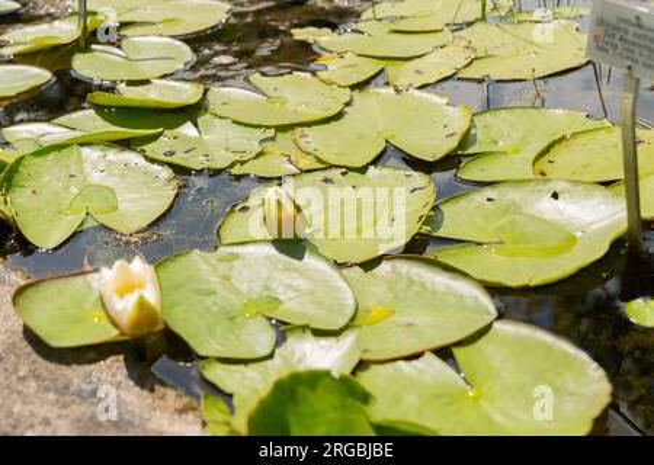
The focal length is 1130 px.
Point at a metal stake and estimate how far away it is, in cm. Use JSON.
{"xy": [631, 162], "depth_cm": 98.7}
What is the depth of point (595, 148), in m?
1.164
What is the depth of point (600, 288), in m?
0.986
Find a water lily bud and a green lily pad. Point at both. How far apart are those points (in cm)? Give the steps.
Water lily bud: at (131, 297), depth ≈ 89.5 cm
Green lily pad: at (494, 387), depth ≈ 88.0 cm
Offset in the image plane ≈ 29.4 cm
Depth offset = 89.5 - 88.0 = 1.5 cm
Total distance = √(offset in the image plane² + depth offset²) = √(29.4² + 1.5²) = 29.4 cm
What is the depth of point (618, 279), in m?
0.994
